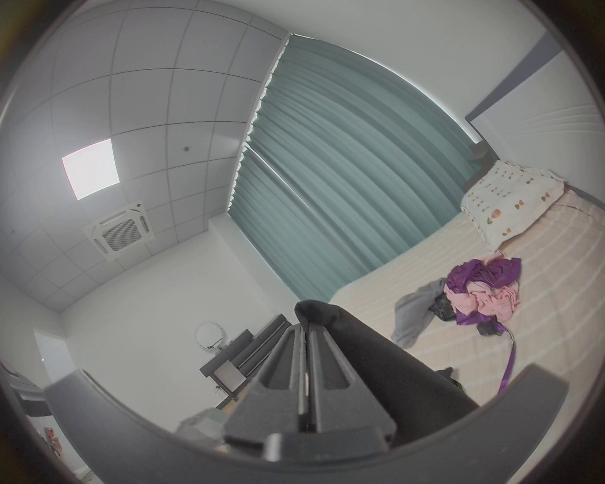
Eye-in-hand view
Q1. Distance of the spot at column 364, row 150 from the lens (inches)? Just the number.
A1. 55

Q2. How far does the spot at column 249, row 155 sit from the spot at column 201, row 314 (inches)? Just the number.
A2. 110

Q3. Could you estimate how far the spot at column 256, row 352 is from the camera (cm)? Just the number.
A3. 226

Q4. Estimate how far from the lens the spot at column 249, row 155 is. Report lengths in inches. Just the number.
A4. 91

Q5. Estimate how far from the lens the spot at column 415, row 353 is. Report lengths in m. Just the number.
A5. 0.42

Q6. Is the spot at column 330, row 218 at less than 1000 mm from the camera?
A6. No.

